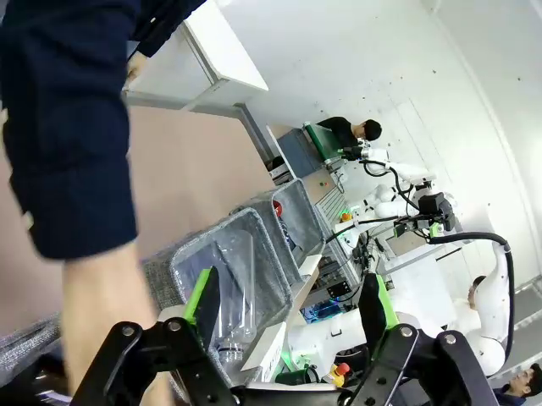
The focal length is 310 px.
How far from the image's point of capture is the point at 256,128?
309.5 centimetres

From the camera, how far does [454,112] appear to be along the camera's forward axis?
2224mm

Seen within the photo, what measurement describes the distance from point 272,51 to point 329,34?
0.528 meters

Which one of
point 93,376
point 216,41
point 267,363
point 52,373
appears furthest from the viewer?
point 216,41

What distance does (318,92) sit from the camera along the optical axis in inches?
105.04

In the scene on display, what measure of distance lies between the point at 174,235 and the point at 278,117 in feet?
8.454

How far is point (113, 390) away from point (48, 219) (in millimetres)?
120

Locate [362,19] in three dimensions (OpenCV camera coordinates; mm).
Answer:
(792, -1639, 2239)

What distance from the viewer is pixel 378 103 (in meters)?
2.475

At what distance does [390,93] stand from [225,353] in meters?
2.557

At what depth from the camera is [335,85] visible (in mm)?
2585

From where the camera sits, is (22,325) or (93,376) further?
(22,325)

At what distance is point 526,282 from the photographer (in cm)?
218.7

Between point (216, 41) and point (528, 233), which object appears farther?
point (528, 233)

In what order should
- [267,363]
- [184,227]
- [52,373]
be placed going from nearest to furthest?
1. [52,373]
2. [267,363]
3. [184,227]

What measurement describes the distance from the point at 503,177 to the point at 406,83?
120.0cm

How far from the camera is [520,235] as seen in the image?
7.103 feet

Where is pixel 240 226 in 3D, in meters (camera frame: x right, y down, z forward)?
(-0.061, 0.037, 0.603)

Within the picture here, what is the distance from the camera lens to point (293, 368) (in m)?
0.857

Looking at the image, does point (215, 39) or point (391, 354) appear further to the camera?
point (215, 39)

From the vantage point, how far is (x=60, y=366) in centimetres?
23.5

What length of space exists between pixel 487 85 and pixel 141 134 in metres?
2.622

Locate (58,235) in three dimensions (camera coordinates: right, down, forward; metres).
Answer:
(-0.123, 0.016, 0.148)
